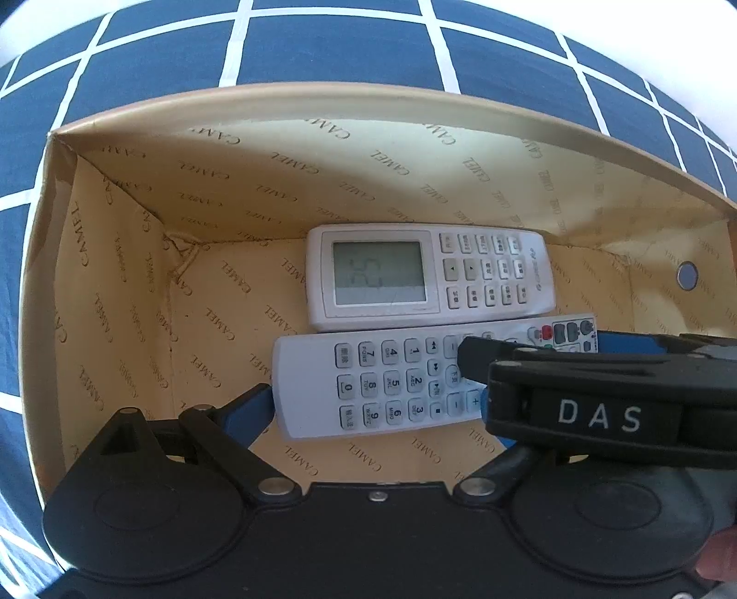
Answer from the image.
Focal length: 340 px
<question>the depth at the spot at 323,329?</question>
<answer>about 148mm</answer>
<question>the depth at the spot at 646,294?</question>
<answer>about 196mm</answer>
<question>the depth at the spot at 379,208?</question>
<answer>about 143mm</answer>
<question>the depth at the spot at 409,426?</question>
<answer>about 144mm</answer>
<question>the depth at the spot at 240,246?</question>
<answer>about 164mm</answer>
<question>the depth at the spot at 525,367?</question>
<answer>about 80mm</answer>
